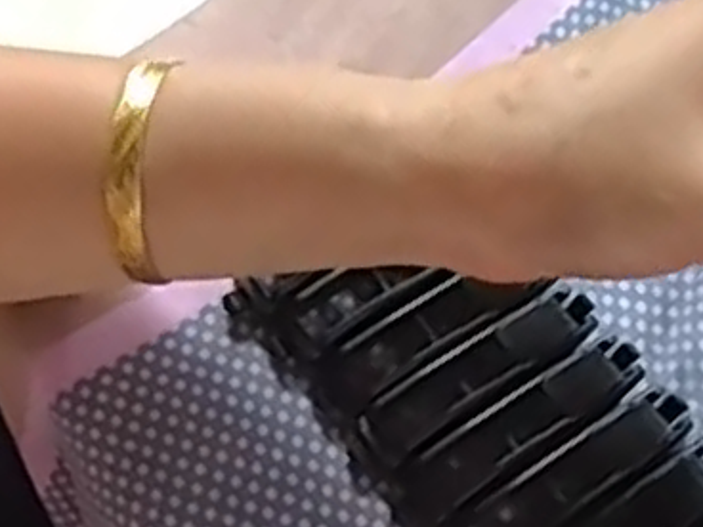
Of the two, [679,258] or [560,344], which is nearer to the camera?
[679,258]

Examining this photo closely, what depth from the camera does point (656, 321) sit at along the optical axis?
348 millimetres

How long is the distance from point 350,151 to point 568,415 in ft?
0.354

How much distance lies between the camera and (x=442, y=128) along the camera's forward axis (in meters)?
0.246

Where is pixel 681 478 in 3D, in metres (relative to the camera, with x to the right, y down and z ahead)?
(0.085, 0.056, 0.323)

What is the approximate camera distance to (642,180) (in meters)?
0.232

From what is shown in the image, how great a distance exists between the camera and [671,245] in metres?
0.240

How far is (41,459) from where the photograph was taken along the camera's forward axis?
0.377 metres

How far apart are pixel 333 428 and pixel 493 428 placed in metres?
0.044

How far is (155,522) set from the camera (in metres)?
0.319

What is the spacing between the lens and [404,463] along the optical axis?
32.3 centimetres

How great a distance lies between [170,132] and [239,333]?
87 mm

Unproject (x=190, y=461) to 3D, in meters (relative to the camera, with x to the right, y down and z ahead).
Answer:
(-0.044, 0.054, 0.325)

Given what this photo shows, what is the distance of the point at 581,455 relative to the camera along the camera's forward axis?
0.318 metres

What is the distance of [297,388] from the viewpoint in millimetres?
335

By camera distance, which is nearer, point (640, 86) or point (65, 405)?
point (640, 86)

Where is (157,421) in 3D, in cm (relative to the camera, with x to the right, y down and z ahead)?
(-5.3, 4.3, 32.8)

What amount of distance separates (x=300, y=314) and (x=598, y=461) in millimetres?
89

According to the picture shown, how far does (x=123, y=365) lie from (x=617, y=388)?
13.4cm

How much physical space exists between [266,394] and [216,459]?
0.075ft

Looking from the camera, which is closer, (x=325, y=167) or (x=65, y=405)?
(x=325, y=167)
